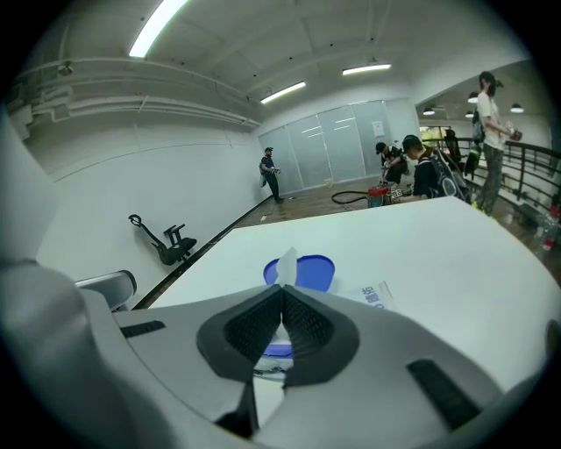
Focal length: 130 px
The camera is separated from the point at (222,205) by 9.7 feet.
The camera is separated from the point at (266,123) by 12.9 feet.
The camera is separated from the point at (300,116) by 11.5 feet.
